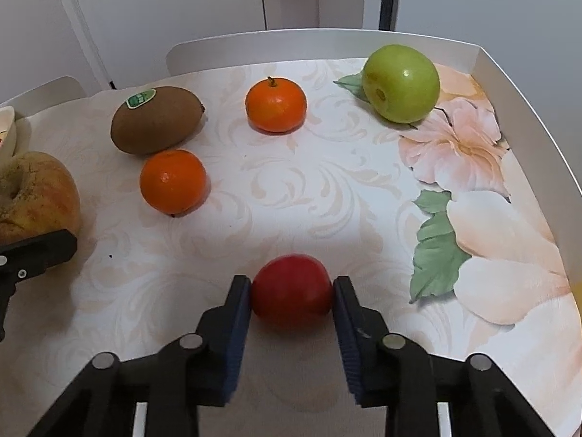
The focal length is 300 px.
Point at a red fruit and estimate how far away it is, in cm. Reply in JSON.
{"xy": [292, 292], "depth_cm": 10.7}
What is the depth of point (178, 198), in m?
0.14
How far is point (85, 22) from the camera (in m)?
0.81
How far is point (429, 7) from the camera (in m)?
0.22
